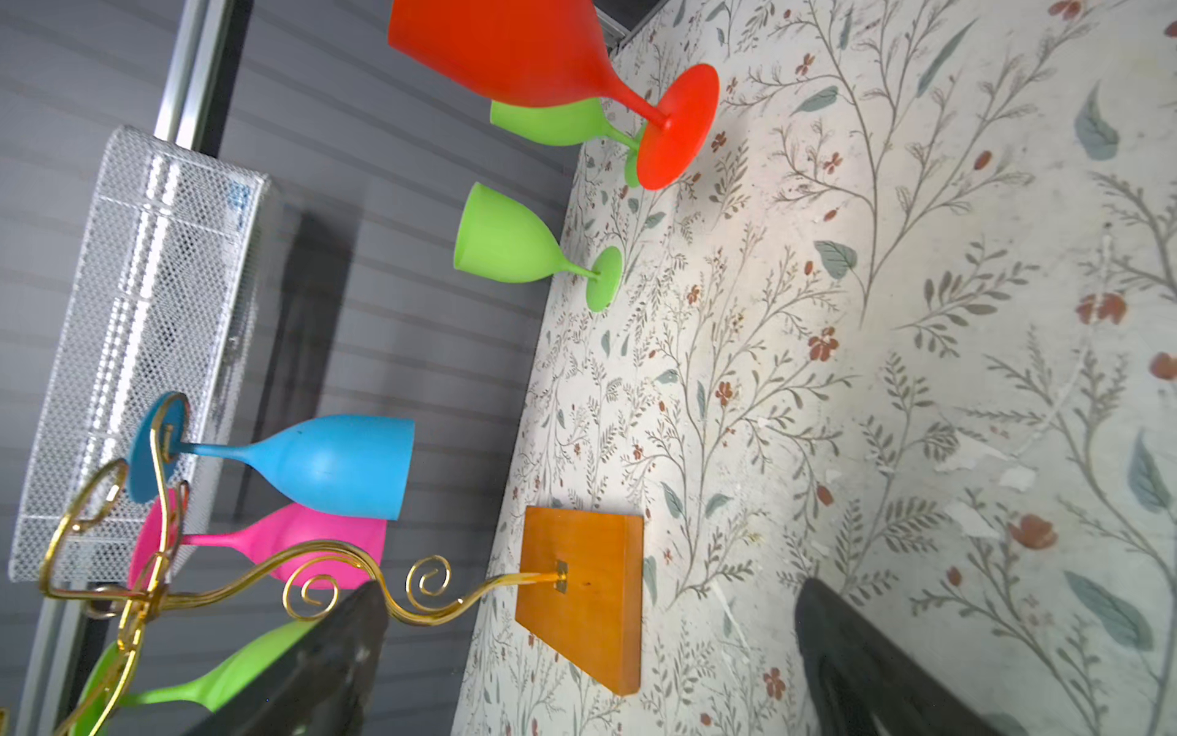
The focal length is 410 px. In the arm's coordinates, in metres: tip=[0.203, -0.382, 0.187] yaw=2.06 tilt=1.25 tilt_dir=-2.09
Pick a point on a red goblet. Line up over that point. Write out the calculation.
Red goblet: pixel (517, 49)
Going straight down, the gripper lands at: (932, 594)
Error right in the picture ≈ -0.019 m
Error up in the picture ≈ 0.213 m
Picture right, in the arm's axes = (cos(yaw), sin(yaw)) = (cos(2.06), sin(2.06)) = (-0.470, 0.883)
Picture up, in the arm's axes = (-sin(yaw), cos(yaw)) = (-0.883, -0.470)
Move = error right × picture right + error up × picture up = -0.019 × (-0.470, 0.883) + 0.213 × (-0.883, -0.470) = (-0.179, -0.117) m
Target = tip + move = (0.203, -0.382) + (-0.179, -0.117) = (0.024, -0.499) m
Distance to move = √((-0.179)² + (-0.117)²) = 0.214 m
Lined up before the move (within 0.02 m)? 0.214 ≥ 0.02, so no
